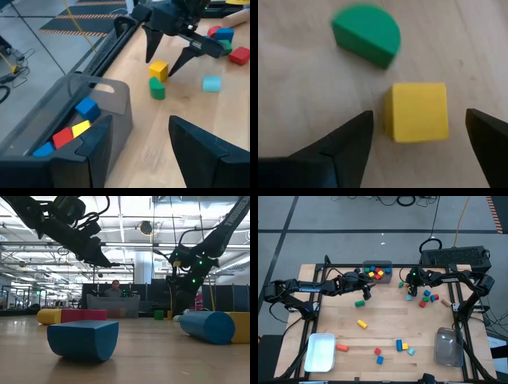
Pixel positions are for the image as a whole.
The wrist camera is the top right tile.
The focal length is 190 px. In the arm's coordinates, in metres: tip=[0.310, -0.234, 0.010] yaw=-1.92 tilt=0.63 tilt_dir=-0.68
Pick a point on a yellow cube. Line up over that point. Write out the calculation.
Yellow cube: at (418, 110)
Going straight down, the gripper lands at: (417, 117)
Error right in the picture ≈ -0.004 m
Error up in the picture ≈ 0.003 m
Picture right, in the arm's axes = (cos(yaw), sin(yaw)) = (cos(-1.92), sin(-1.92)) = (-0.342, -0.940)
Picture up, in the arm's axes = (-sin(yaw), cos(yaw)) = (0.940, -0.342)
Move = error right × picture right + error up × picture up = -0.004 × (-0.342, -0.940) + 0.003 × (0.940, -0.342) = (0.004, 0.003) m
Goal = tip + move = (0.310, -0.234) + (0.004, 0.003) = (0.314, -0.231) m
Length of the move = √(0.004² + 0.003²) = 0.005 m
Lined up before moving (within 0.02 m)? 0.005 < 0.02, so yes
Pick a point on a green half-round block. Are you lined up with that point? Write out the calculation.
Green half-round block: at (368, 34)
Going straight down, the gripper lands at: (417, 117)
Error right in the picture ≈ -0.031 m
Error up in the picture ≈ 0.042 m
Picture right, in the arm's axes = (cos(yaw), sin(yaw)) = (cos(-1.92), sin(-1.92)) = (-0.342, -0.940)
Picture up, in the arm's axes = (-sin(yaw), cos(yaw)) = (0.940, -0.342)
Move = error right × picture right + error up × picture up = -0.031 × (-0.342, -0.940) + 0.042 × (0.940, -0.342) = (0.050, 0.015) m
Goal = tip + move = (0.310, -0.234) + (0.050, 0.015) = (0.360, -0.219) m
Length of the move = √(0.050² + 0.015²) = 0.052 m
Lined up (within 0.02 m)? 0.052 ≥ 0.02, so no
